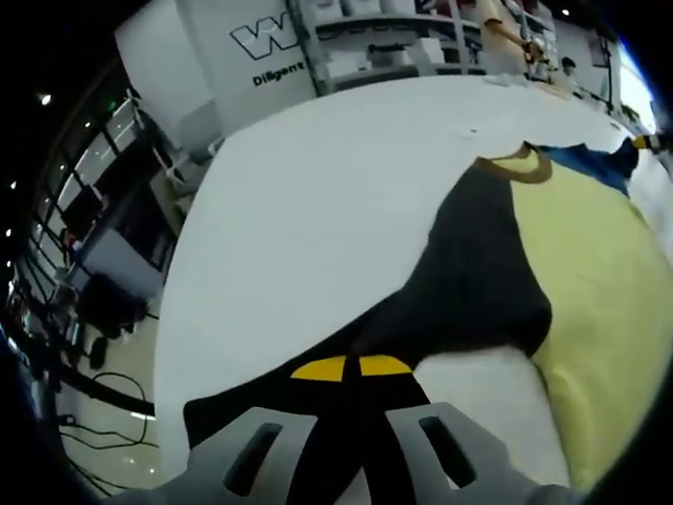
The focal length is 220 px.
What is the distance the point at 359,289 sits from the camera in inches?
6.02

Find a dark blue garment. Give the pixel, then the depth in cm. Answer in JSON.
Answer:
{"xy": [478, 284], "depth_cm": 11.8}

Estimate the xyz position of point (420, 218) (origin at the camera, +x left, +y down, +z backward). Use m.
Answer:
(-0.067, -0.029, -0.181)

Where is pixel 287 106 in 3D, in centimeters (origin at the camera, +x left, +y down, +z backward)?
(55.6, -149.1, -190.4)

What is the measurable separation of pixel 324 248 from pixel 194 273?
0.158m

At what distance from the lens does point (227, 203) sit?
11.47 inches

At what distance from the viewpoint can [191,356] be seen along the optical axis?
14.6 cm

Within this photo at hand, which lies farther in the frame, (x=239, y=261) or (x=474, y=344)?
(x=239, y=261)

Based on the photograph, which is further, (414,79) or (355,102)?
(414,79)

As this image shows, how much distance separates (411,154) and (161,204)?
206.1cm

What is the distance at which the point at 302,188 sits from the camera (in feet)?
0.839

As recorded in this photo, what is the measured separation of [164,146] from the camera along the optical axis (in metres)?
1.403

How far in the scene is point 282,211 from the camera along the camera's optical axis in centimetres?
23.6

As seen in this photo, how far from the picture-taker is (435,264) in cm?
14.0

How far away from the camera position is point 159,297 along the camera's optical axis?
1.354 meters

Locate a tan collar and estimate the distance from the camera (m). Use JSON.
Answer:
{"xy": [521, 168], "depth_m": 0.184}

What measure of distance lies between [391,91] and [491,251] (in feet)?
2.024

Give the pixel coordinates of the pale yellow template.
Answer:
[605,284]

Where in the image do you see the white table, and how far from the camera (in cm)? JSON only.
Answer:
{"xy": [315, 200], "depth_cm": 23.3}

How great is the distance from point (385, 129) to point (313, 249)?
0.835 ft

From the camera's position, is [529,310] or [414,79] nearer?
[529,310]
